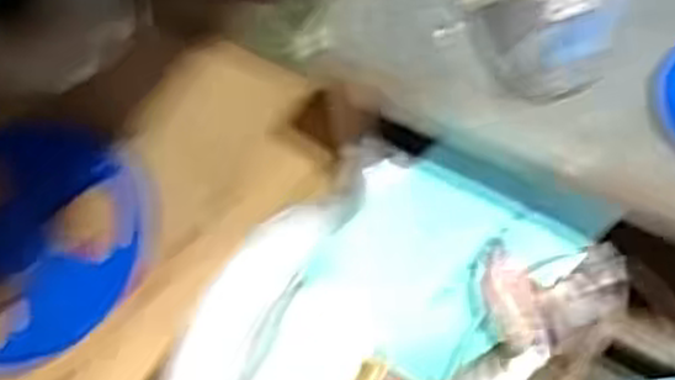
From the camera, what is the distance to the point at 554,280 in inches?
39.00

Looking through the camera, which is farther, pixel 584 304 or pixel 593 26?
pixel 584 304

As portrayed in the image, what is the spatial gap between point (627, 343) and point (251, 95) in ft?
1.78

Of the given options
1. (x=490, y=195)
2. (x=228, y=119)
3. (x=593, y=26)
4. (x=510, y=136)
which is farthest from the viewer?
(x=228, y=119)

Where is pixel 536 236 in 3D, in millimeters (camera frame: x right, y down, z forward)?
(209, 48, 1010)

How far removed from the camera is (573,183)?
0.90 m

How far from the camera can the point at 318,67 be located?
3.222 ft

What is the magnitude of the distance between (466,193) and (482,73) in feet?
0.52

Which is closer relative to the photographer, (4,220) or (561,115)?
(561,115)

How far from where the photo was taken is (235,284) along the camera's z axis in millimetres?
1017

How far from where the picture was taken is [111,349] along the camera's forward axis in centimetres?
110.6

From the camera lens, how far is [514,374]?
88.3cm

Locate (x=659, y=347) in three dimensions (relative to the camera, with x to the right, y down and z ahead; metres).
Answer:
(0.370, 0.180, 1.102)

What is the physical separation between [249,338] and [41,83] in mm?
334

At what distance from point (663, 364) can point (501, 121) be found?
402 millimetres

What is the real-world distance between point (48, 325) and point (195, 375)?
0.726 ft

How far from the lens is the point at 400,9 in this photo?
1.00 m

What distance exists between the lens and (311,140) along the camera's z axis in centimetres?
120.9

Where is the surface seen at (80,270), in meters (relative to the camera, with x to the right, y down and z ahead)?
(-0.292, 0.091, 1.134)

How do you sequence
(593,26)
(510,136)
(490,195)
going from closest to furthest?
(593,26) < (510,136) < (490,195)

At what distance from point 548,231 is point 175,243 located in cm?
48.7

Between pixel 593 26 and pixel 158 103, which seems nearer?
pixel 593 26

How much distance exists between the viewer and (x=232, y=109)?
121.1 cm
